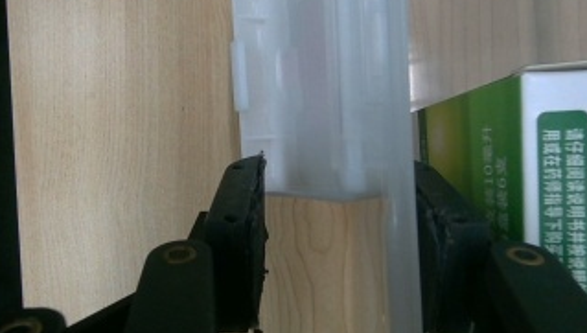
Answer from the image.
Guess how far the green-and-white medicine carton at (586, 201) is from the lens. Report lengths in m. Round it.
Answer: 0.07 meters
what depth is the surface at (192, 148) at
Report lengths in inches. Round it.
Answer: 7 inches
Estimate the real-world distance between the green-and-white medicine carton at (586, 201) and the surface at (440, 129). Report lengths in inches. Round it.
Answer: 2 inches
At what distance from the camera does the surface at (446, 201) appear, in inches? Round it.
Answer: 3 inches
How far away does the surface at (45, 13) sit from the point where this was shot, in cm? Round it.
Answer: 17 centimeters
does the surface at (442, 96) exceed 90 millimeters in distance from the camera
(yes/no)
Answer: Yes
